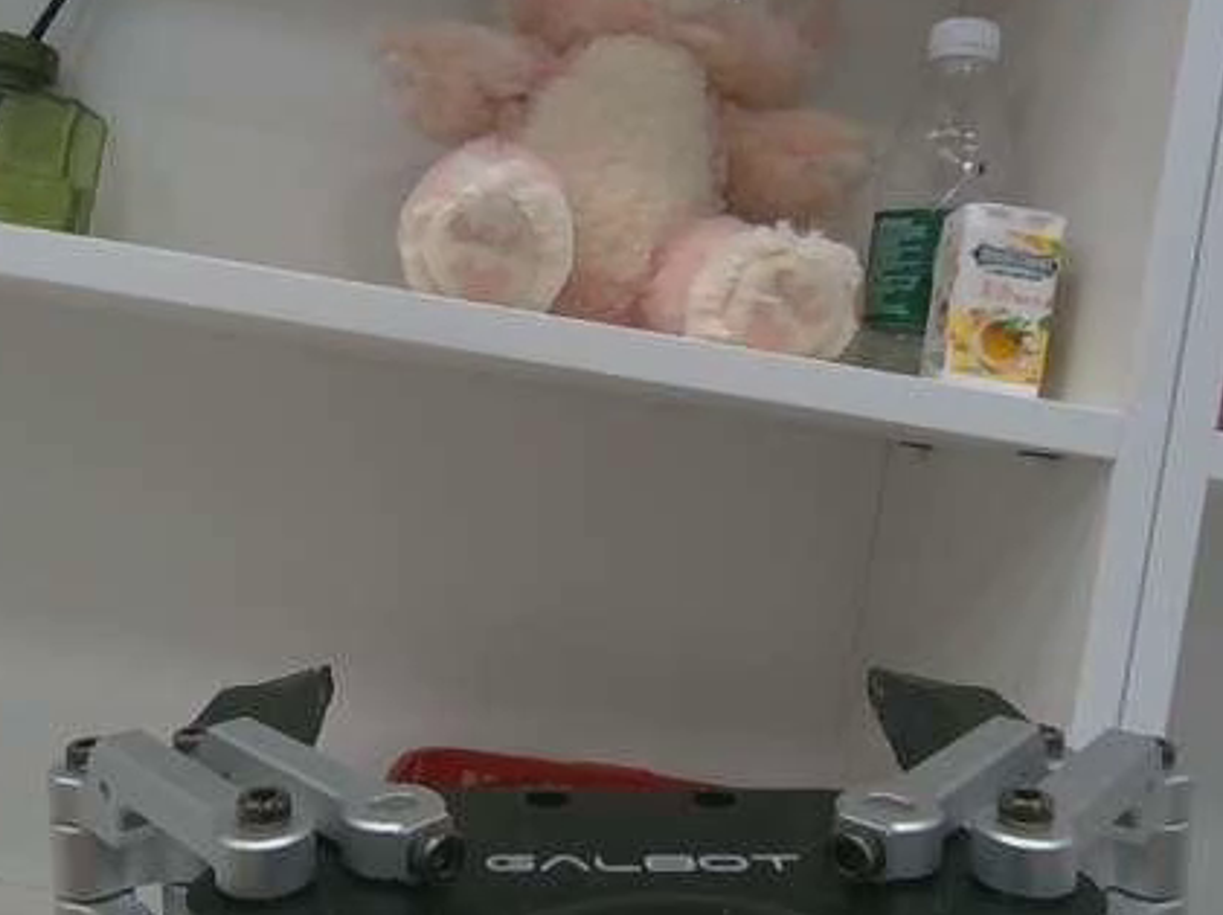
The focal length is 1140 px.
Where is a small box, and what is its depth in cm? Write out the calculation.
Location: (1003, 254)
Opposite edges: (935, 287), (1052, 305)
Apparent size = sqrt((1052 - 935)^2 + (305 - 287)^2) = 118 px
Physical size ≈ 4.3 cm
Distance from the camera = focal length * physical size / apparent size = 1140 * 4.3 / 118 = 41.5 cm
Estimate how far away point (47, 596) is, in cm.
59.2
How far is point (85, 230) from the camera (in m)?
0.587
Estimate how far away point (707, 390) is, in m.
0.396
